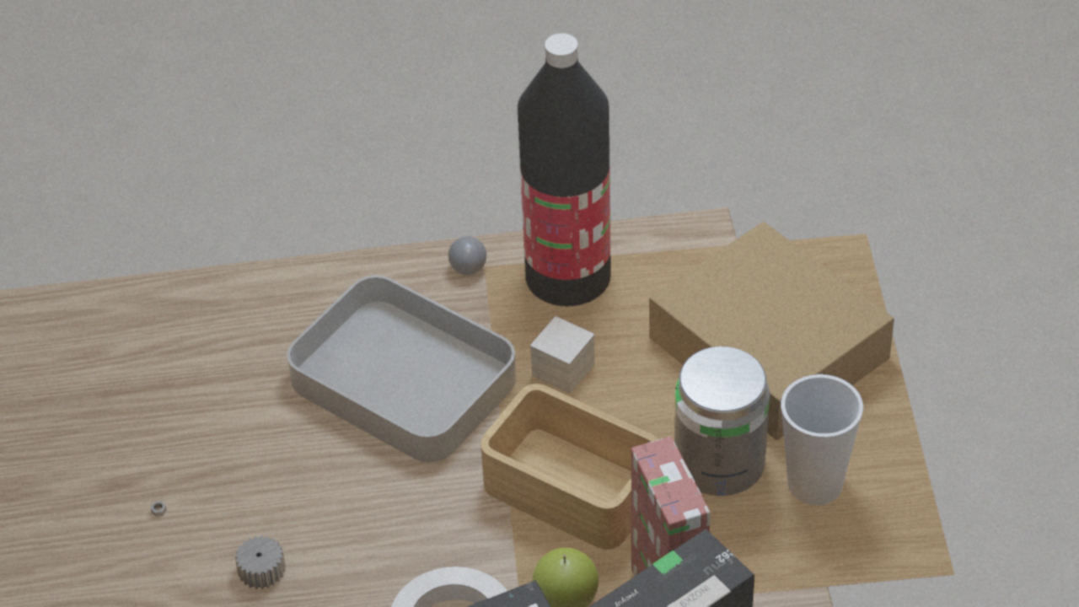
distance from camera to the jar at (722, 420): 7.2 feet.
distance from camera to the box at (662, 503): 6.8 feet.
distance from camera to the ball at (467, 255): 8.1 feet.
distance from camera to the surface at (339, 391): 7.7 feet.
